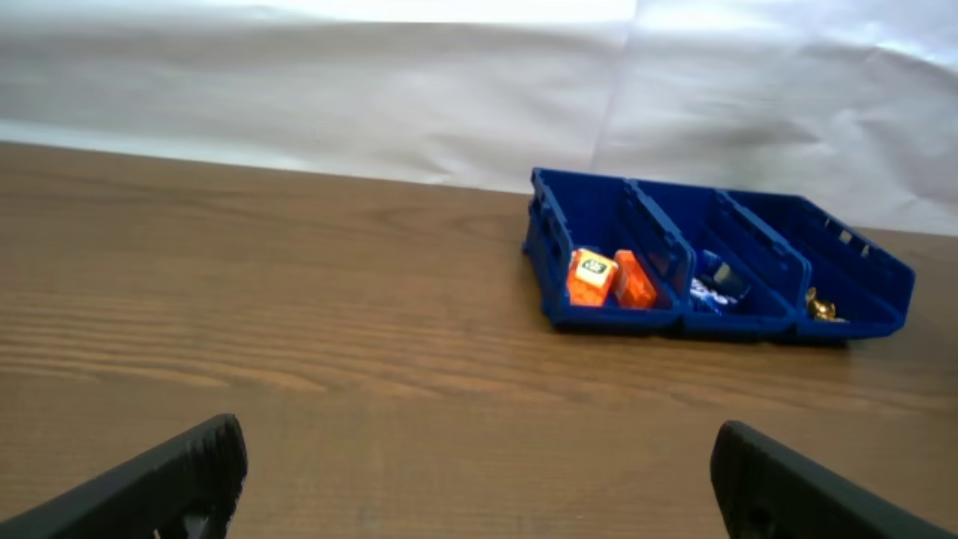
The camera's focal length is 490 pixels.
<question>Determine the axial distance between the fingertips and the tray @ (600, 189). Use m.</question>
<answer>about 0.405 meters</answer>
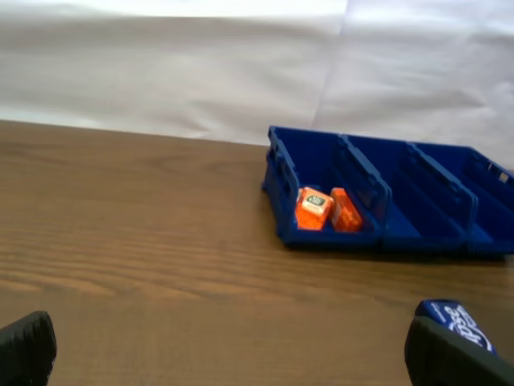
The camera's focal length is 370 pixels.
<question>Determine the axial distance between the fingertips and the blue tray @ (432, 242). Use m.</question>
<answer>about 0.271 meters</answer>
